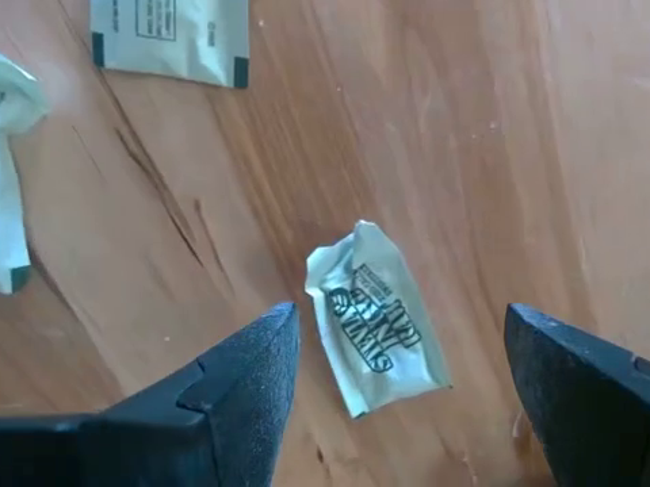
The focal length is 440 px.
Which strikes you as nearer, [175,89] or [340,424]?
[175,89]

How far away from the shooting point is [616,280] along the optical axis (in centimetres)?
12.7

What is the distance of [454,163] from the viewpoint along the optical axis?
115mm

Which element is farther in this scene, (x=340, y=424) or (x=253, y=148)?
(x=340, y=424)

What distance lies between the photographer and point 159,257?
0.12 metres

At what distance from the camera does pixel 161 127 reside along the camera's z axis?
0.363 feet

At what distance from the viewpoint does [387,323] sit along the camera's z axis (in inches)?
5.01

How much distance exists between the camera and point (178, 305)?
0.12 m

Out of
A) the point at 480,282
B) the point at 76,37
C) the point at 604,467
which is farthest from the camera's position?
the point at 480,282

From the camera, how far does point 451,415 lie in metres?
0.14

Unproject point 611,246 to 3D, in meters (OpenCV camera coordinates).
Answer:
(0.085, 0.001, 0.123)

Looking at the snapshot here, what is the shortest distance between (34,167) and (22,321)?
0.04 metres

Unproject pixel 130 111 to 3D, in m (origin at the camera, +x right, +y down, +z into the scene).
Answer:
(-0.046, -0.031, 0.109)

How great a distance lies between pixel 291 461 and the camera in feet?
0.47

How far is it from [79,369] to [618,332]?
0.532ft

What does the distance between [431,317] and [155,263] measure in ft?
0.26

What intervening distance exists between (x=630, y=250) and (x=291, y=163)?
0.337 feet

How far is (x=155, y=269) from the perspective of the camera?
122 mm

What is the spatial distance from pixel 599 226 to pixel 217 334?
0.11 meters

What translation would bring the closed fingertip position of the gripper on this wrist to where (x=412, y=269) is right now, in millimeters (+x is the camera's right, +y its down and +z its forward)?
(4, -12, 16)

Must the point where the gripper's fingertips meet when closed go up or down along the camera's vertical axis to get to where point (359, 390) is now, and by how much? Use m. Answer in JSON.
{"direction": "down", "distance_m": 0.026}

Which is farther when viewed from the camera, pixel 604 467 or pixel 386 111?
pixel 386 111

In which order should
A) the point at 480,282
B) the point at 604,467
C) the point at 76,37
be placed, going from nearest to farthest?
the point at 604,467 → the point at 76,37 → the point at 480,282

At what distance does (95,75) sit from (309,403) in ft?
0.34

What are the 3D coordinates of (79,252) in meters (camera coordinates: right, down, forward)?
(-0.063, 0.002, 0.119)

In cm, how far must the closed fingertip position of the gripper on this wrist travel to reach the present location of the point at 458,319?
2.9

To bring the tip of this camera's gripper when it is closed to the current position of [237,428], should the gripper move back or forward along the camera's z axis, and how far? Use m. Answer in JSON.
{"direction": "back", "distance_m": 0.037}
